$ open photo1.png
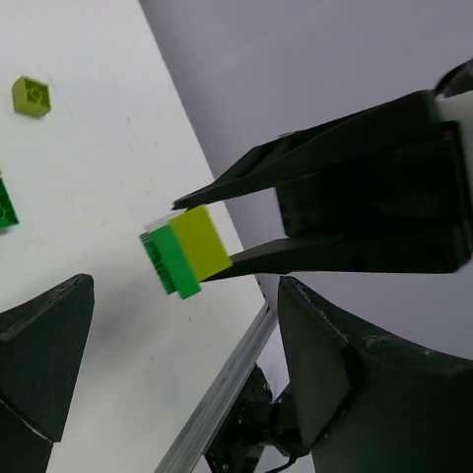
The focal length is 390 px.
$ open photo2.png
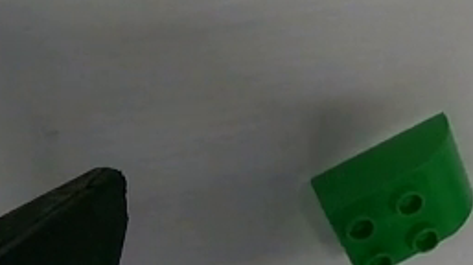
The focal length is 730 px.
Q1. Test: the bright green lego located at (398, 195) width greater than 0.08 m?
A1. no

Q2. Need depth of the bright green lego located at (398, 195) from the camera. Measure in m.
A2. 0.213

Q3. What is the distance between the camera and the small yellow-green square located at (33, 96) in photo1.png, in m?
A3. 0.417

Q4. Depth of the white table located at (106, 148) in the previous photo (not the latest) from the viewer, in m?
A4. 0.519

